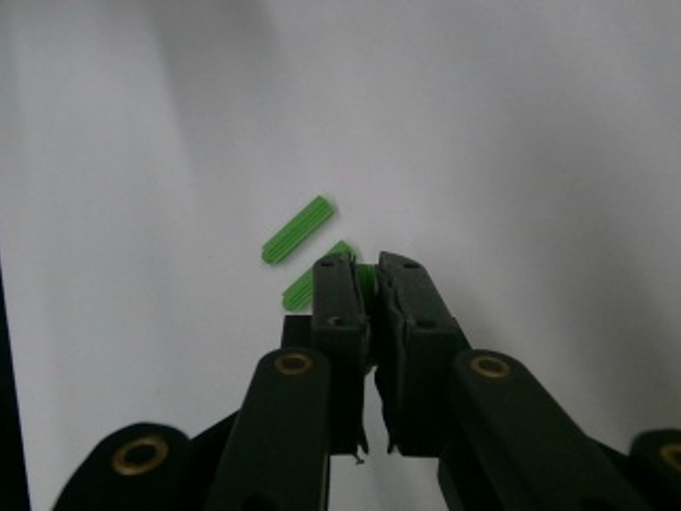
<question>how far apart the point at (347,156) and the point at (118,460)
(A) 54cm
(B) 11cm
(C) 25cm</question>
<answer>B</answer>
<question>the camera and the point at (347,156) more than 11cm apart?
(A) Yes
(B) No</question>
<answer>A</answer>
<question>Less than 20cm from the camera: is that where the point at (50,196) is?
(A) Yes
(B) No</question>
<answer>A</answer>
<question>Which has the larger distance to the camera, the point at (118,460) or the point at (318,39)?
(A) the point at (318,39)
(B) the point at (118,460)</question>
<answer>A</answer>
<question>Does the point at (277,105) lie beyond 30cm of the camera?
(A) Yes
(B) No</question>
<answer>B</answer>
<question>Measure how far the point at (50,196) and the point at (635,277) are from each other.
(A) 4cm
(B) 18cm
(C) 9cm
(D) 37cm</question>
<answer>B</answer>
